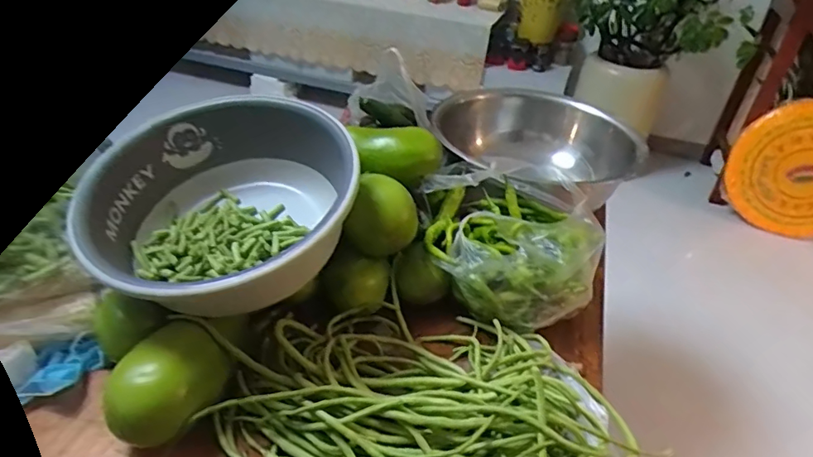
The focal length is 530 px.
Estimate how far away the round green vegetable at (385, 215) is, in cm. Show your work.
Edge pixels: (379, 173), (379, 258)
True size ≈ 10.6 cm
Apparent size = 258 - 173 = 85 px
Depth = focal length * true size / apparent size = 530 * 10.6 / 85 = 66.1 cm
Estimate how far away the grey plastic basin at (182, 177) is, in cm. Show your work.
Edge pixels: (68, 205), (351, 205)
True size ≈ 32.8 cm
Apparent size = 351 - 68 = 283 px
Depth = focal length * true size / apparent size = 530 * 32.8 / 283 = 61.4 cm
